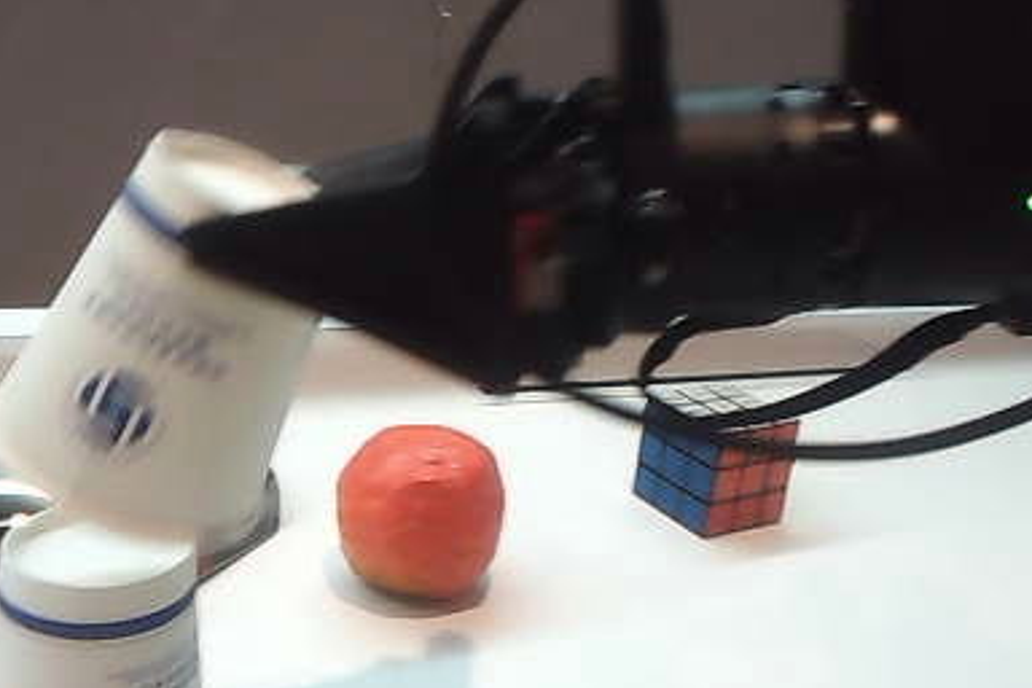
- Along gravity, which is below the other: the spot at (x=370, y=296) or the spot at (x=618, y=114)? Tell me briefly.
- It's the spot at (x=370, y=296).
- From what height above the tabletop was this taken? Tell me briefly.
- The camera is at 26.4 centimetres.
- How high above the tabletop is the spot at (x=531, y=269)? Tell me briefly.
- Its height is 20.1 centimetres.
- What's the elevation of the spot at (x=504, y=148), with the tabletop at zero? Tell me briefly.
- Its height is 22.4 centimetres.
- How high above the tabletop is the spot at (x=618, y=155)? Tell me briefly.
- Its height is 22.3 centimetres.
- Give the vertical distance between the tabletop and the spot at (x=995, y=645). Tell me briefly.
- It's 0.0 centimetres up.
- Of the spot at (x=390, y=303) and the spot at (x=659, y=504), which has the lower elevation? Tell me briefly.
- It's the spot at (x=659, y=504).
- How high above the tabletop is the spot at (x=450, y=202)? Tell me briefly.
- It's 21.1 centimetres up.
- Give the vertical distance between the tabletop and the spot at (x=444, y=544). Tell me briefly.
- Its height is 3.6 centimetres.
